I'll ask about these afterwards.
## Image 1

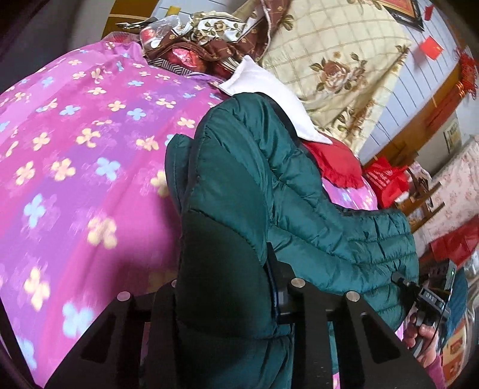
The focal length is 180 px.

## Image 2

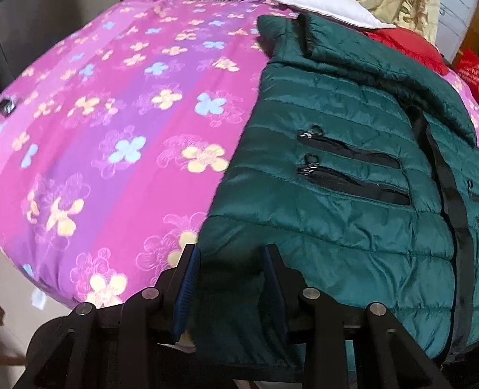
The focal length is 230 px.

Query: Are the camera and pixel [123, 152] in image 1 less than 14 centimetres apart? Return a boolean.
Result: False
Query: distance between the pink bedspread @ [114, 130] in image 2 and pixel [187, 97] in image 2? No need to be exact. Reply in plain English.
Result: Straight line: 10 centimetres.
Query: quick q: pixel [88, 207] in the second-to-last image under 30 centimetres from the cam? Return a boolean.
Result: True
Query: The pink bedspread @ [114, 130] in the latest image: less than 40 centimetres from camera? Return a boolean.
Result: True
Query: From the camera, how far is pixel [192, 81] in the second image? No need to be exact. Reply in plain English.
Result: Close to 27 centimetres.
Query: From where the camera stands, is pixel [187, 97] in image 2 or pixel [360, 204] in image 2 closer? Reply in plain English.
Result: Pixel [360, 204] in image 2, by the look of it.
